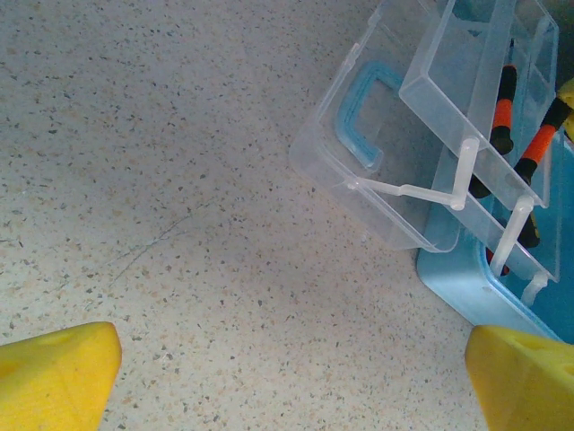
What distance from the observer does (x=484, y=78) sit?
261 mm

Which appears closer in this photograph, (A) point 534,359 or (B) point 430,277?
(A) point 534,359

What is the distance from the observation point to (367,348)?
0.281 metres

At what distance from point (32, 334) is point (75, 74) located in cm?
15.5

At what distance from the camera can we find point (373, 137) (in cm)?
35.0

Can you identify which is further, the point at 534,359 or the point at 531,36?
the point at 531,36

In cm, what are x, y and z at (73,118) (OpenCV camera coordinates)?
(-13.0, -5.8, 21.0)

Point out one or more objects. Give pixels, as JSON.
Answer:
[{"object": "clear lift-out tray", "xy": [466, 99]}]

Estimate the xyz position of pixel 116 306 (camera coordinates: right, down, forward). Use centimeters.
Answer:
(-9.7, 5.2, 19.7)

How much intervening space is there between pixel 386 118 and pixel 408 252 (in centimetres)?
14.2

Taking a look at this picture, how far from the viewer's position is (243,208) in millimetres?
255

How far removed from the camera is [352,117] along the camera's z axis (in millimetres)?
334

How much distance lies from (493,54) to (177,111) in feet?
0.828

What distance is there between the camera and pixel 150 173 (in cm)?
22.6

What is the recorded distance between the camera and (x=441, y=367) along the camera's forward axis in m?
0.319

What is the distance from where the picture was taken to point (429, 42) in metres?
0.210

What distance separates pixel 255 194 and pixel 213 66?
0.107 m

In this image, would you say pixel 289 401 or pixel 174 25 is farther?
pixel 174 25
